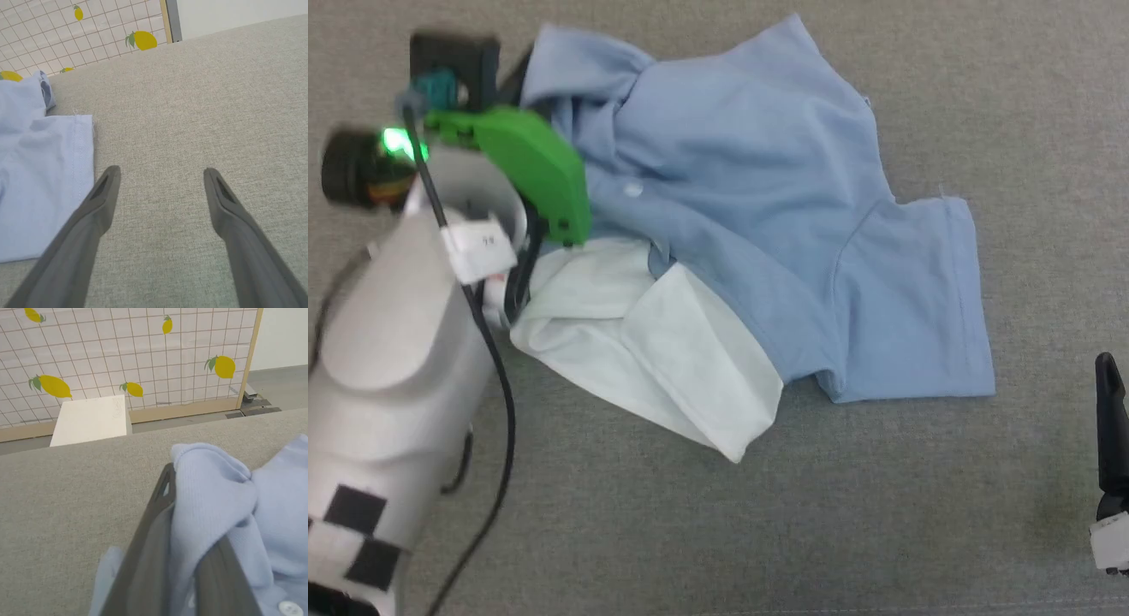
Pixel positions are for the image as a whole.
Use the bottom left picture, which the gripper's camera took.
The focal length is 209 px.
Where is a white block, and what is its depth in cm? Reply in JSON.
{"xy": [90, 419], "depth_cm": 67.5}
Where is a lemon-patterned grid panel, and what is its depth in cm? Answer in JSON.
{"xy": [70, 351], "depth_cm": 61.8}
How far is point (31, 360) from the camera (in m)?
0.61
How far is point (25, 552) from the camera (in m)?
0.18
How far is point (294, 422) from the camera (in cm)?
30.1
